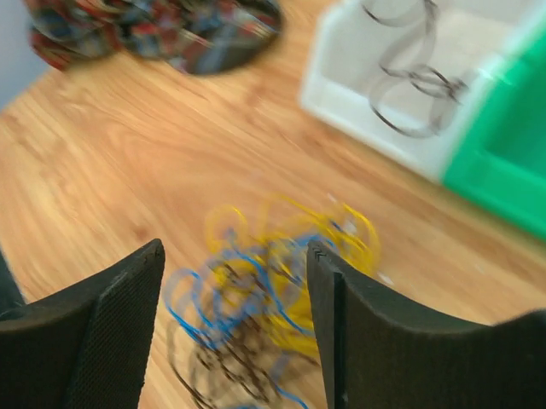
Along the viewing direction, how far away is the white plastic bin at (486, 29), in mm? -> about 299 mm
Please say distance from gripper finger tip until the plaid shirt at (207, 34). In mm, please. -> about 318 mm
which way to nudge the arm for the white plastic bin, left or right -> right
